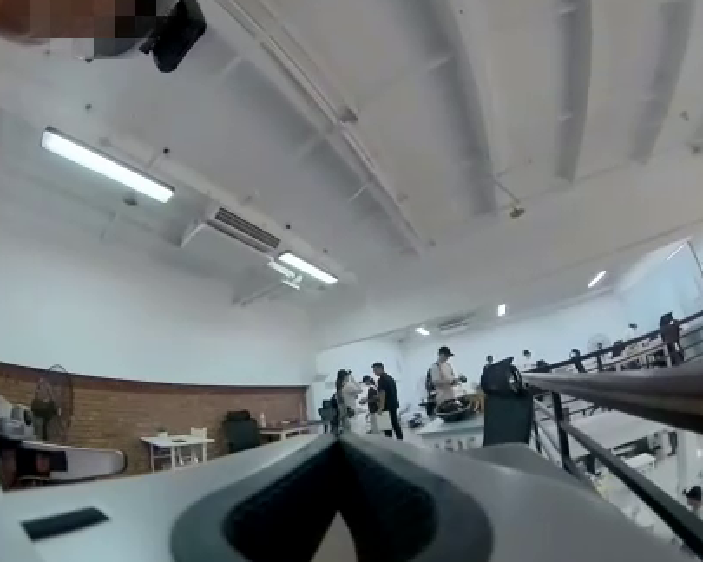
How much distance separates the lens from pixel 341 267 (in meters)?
4.66

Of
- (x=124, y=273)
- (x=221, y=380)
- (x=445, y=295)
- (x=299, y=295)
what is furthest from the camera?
(x=299, y=295)

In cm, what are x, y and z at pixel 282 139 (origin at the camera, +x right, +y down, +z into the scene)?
(-68.0, -143.2, 243.4)

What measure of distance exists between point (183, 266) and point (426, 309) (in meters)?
3.85

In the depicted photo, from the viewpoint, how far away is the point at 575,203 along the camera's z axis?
3362 millimetres

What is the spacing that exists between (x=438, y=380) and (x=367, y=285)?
83.84 inches

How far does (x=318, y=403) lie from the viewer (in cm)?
476.8

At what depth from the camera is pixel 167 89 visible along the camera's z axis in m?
1.66

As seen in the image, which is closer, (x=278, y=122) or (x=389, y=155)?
(x=278, y=122)

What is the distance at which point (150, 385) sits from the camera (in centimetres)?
253.4

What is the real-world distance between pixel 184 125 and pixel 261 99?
0.75 m

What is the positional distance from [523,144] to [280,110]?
9.989 feet

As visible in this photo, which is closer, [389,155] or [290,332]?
[389,155]

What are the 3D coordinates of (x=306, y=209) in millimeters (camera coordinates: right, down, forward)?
(-581, -944, 3340)

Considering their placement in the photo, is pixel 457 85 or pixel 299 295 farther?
pixel 299 295

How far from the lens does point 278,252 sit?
307.7cm

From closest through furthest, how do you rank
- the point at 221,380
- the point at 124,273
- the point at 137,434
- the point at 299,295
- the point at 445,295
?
the point at 137,434, the point at 124,273, the point at 221,380, the point at 445,295, the point at 299,295

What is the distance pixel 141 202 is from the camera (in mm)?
2373

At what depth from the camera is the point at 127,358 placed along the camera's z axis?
237.8cm

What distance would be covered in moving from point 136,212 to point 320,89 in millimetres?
2394

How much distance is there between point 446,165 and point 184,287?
3.92 metres

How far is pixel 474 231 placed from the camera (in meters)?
4.15

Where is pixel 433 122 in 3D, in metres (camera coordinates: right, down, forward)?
(0.896, -1.743, 2.613)
